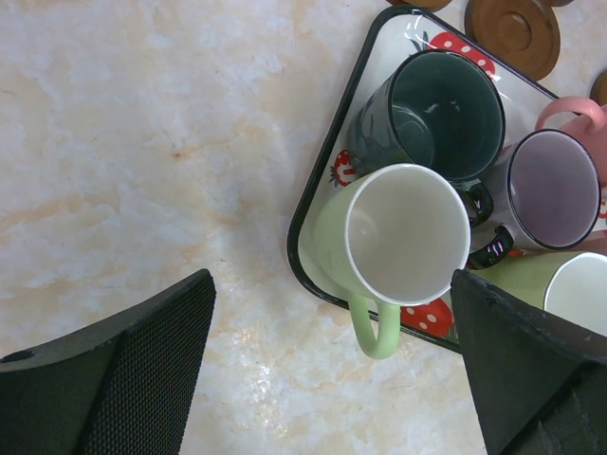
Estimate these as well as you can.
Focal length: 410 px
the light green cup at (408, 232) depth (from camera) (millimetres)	284
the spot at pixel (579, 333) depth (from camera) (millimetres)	86
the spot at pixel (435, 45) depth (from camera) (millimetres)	369
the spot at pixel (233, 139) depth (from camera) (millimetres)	315
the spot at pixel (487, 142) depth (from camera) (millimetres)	283
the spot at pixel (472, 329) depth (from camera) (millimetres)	123
